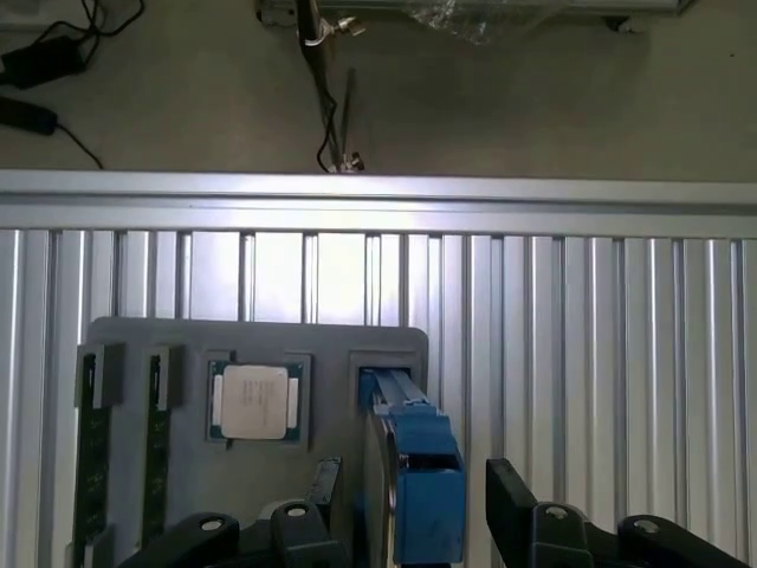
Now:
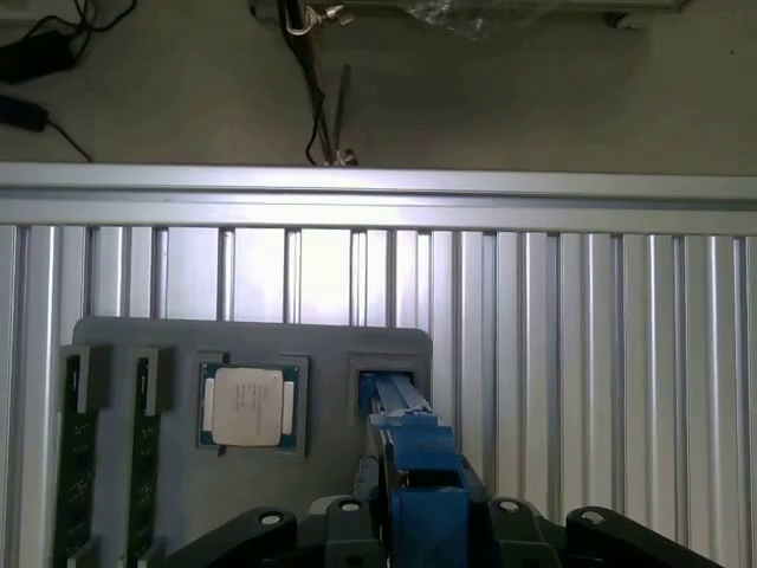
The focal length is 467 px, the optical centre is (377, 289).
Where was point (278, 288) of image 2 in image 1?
[296, 289]
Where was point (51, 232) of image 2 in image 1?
[81, 236]
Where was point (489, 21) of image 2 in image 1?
[492, 26]
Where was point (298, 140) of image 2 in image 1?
[308, 145]
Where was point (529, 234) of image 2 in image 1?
[535, 238]
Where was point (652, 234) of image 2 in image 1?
[652, 238]
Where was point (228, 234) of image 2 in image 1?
[249, 238]
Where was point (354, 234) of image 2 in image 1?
[368, 238]
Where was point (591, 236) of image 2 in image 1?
[595, 239]
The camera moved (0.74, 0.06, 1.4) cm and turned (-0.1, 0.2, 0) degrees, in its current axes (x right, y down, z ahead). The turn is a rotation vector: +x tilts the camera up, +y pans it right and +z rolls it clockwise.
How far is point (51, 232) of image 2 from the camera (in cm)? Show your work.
Same point in image 1: (81, 236)
Lens distortion: small
With the camera's turn undone = (81, 236) rotated by (0.1, -0.2, 0) degrees = (79, 235)
Disparity in x = 79 - 51 = 28 px
Pixels from centre = 79 - 377 = -298 px
Depth = (focal length * move right - pixels from centre * move ahead) / disparity = (467 * 0.74 - (-298) * 1.4) / 28 = (345.58 - (-417.2)) / 28 = 762.78 / 28 = 27.2 cm
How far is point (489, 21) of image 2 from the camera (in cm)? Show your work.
Same point in image 1: (492, 26)
Lens distortion: small
With the camera's turn undone = (492, 26) rotated by (0.1, -0.2, 0) degrees = (490, 25)
Disparity in y = 25 - 21 = 4 px, too small to triangulate
Depth ~ 103.5 cm
